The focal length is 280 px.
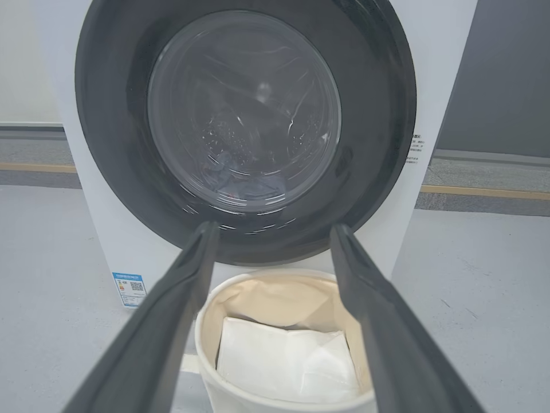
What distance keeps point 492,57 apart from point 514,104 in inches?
11.32

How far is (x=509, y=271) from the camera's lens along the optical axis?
93.0 cm

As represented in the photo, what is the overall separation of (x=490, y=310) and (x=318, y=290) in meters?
0.594

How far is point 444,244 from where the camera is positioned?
41.82 inches

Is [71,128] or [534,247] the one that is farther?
[534,247]

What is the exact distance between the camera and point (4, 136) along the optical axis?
5.006 feet

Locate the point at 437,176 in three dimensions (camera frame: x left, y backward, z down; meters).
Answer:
(-0.789, -1.328, -0.142)

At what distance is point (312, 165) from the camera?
1.650ft

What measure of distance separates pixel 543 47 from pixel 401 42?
5.142 ft

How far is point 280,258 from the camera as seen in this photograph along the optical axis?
1.757ft

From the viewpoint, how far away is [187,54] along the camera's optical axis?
0.451 m

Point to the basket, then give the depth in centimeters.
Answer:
(239, 287), 56.6 centimeters

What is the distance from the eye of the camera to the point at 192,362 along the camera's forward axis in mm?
424

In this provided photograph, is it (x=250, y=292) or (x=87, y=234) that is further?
(x=87, y=234)

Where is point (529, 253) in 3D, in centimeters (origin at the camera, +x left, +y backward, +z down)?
(-98.8, -101.5, 18.0)

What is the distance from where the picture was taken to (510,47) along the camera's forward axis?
1.302m

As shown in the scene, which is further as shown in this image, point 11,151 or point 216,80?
point 11,151

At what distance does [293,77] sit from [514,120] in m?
1.647
